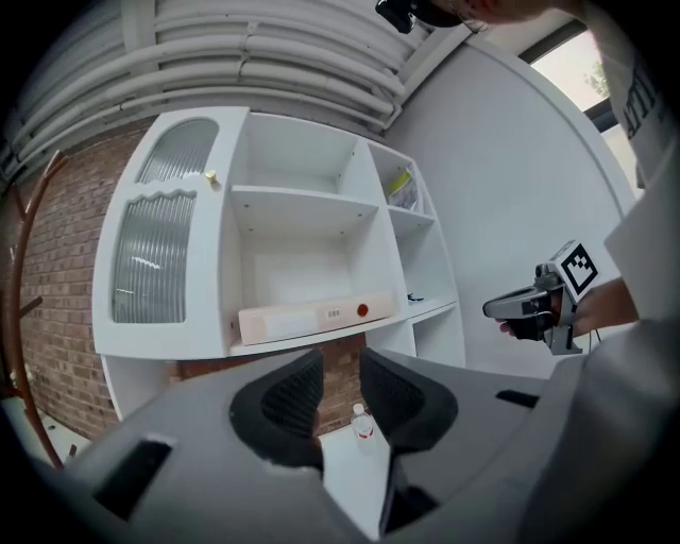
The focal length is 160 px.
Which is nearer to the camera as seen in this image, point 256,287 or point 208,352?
point 208,352

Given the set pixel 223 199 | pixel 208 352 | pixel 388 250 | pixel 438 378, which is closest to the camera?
pixel 438 378

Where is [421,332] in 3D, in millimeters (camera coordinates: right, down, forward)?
(357, 268, 636)

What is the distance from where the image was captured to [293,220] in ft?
1.419

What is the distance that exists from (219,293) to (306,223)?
31.7 cm

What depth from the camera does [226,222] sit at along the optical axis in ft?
0.906

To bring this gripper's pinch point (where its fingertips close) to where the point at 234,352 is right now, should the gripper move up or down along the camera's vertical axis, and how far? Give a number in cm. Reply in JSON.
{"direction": "down", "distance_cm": 7.9}

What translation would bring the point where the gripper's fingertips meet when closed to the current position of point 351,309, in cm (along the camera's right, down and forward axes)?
(1.4, 2.2, 19.9)

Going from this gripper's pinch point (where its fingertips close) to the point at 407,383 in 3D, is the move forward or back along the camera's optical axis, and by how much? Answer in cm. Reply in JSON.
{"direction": "back", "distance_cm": 4.6}

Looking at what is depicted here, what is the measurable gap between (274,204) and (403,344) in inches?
19.13

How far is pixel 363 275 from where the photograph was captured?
1.688ft

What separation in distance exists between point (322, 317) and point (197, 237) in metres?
0.259

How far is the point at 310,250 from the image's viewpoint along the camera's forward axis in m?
0.557

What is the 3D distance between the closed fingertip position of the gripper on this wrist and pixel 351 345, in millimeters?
570

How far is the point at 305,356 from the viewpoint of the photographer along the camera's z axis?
0.096 m

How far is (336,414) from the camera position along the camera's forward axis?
1.719 feet

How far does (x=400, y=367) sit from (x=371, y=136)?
1560 millimetres

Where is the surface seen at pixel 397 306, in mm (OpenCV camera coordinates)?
(147, 90, 389)

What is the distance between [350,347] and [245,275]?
47.4 cm

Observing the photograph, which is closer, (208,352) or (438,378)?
(438,378)

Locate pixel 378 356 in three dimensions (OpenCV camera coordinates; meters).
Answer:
(0.025, 0.055, 0.095)

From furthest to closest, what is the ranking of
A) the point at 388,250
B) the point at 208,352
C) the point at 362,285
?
the point at 362,285 → the point at 388,250 → the point at 208,352

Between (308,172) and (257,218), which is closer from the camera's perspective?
(257,218)

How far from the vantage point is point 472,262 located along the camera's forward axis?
70.9 centimetres

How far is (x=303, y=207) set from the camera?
0.383m

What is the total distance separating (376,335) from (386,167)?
2.256 feet

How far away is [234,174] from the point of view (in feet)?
0.972
